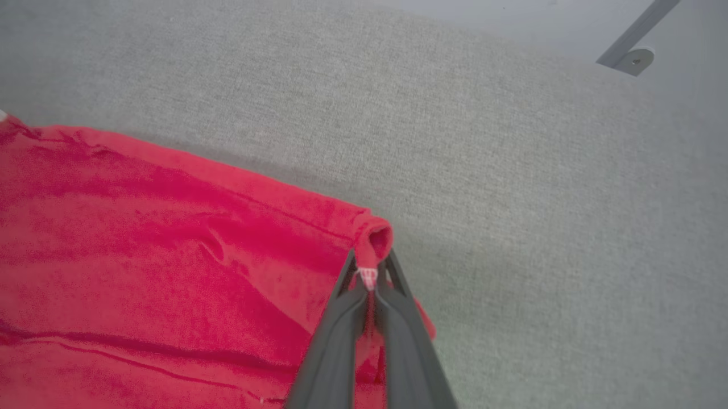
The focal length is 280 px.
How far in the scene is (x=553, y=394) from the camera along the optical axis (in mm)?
165

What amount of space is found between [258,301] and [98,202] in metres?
0.115

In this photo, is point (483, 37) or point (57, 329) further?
point (483, 37)

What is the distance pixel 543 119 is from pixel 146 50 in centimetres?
31.6

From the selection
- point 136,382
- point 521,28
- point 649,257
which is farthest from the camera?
point 521,28

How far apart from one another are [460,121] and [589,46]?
1.110ft

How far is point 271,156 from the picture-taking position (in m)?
0.190

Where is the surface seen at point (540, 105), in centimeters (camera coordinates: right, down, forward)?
(14.2, -7.9, 22.7)

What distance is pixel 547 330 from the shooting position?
0.572 ft

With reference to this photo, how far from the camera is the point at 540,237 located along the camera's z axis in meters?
0.191

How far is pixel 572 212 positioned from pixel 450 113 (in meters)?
0.112

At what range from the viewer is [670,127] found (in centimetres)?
23.9

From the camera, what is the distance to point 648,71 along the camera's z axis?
420mm

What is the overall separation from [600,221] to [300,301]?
213 millimetres

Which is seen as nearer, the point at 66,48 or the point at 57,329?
the point at 57,329

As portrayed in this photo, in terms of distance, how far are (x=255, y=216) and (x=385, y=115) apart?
0.115 metres

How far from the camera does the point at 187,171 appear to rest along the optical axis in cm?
17.0

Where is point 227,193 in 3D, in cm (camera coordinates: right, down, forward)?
(-8.2, -0.6, 16.9)

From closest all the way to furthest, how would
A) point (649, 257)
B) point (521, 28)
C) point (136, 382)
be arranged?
point (136, 382) → point (649, 257) → point (521, 28)

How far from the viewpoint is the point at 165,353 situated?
148 mm

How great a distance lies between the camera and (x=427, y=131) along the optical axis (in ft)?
0.679

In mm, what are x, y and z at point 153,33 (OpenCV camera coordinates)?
(-170, -137, 221)
